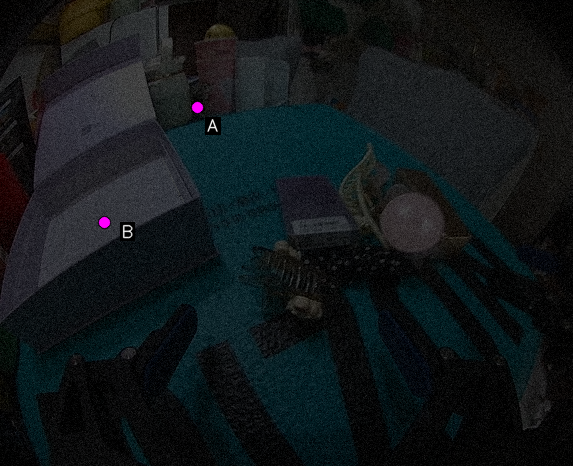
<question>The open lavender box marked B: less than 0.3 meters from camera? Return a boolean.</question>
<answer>True</answer>
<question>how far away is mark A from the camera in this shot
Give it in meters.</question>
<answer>About 0.445 meters.</answer>
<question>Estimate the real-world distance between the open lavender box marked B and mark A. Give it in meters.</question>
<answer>About 0.414 meters.</answer>
